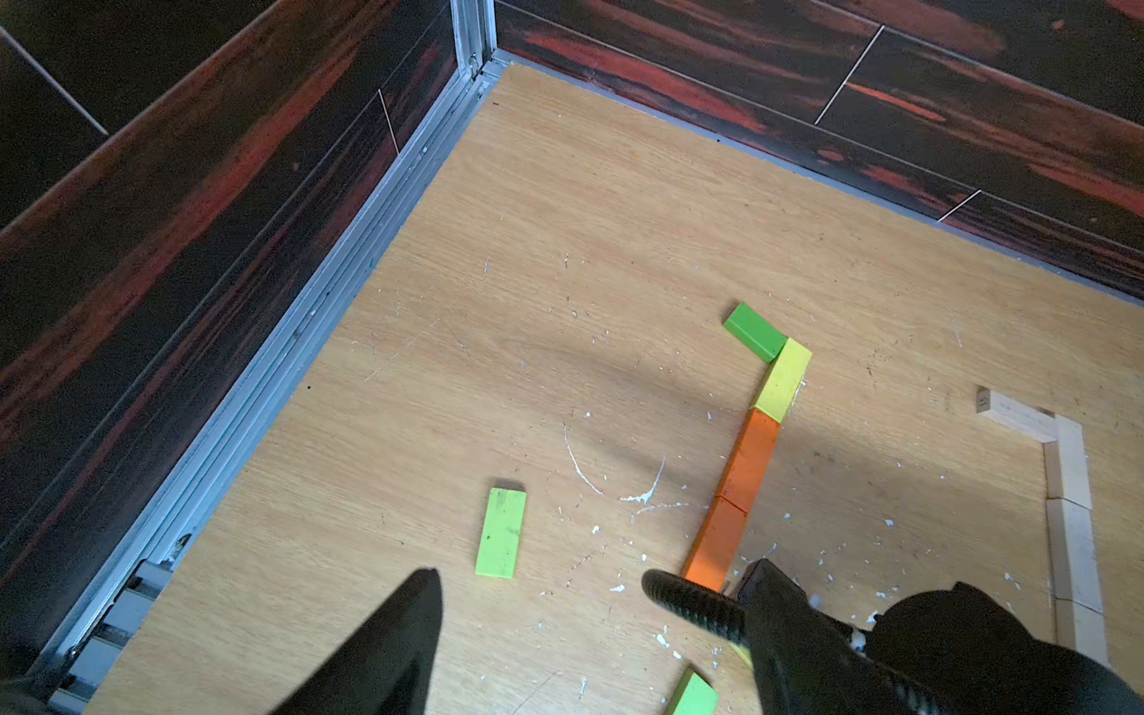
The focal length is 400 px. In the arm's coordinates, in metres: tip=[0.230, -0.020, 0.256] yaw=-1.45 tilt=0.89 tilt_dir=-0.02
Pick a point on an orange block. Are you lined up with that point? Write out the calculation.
Orange block: at (752, 453)
Spot straight below the gripper: (532, 560)
Error right in the image ≈ 0.199 m
Error up in the image ≈ 0.085 m
Image right, in the arm's axes = (cos(yaw), sin(yaw)) = (cos(-1.45), sin(-1.45)) = (0.121, -0.993)
Image up, in the arm's axes = (-sin(yaw), cos(yaw)) = (0.993, 0.121)
Move = error right × image right + error up × image up = 0.199 × (0.121, -0.993) + 0.085 × (0.993, 0.121) = (0.108, -0.187) m
Target = tip + move = (0.230, -0.020) + (0.108, -0.187) = (0.338, -0.207) m
Distance to move = √(0.108² + (-0.187)²) = 0.216 m
Lined up (within 0.02 m)? 0.216 ≥ 0.02, so no
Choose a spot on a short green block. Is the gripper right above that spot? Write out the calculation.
Short green block: at (689, 693)
Spot straight below the gripper: (532, 560)
Error right in the image ≈ 0.120 m
Error up in the image ≈ -0.086 m
Image right, in the arm's axes = (cos(yaw), sin(yaw)) = (cos(-1.45), sin(-1.45)) = (0.121, -0.993)
Image up, in the arm's axes = (-sin(yaw), cos(yaw)) = (0.993, 0.121)
Move = error right × image right + error up × image up = 0.120 × (0.121, -0.993) + (-0.086) × (0.993, 0.121) = (-0.071, -0.130) m
Target = tip + move = (0.230, -0.020) + (-0.071, -0.130) = (0.159, -0.150) m
Distance to move = √((-0.071)² + (-0.130)²) = 0.148 m
Lined up (within 0.02 m)? 0.148 ≥ 0.02, so no
